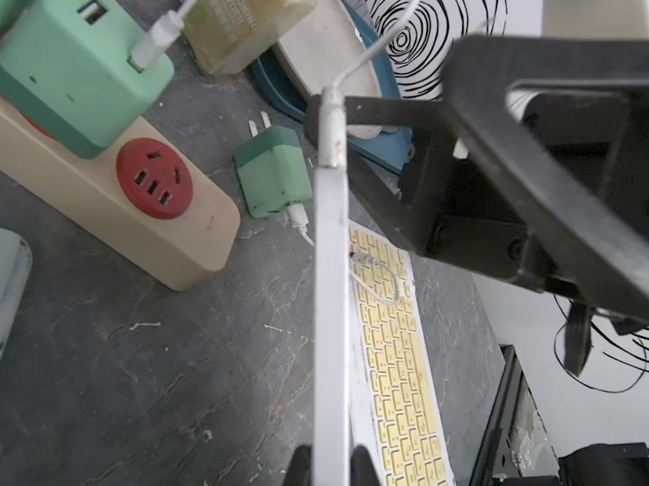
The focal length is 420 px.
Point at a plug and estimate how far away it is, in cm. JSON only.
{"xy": [61, 70], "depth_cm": 13.3}
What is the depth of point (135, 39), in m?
0.141
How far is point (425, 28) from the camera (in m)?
0.688
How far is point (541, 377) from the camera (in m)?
0.672
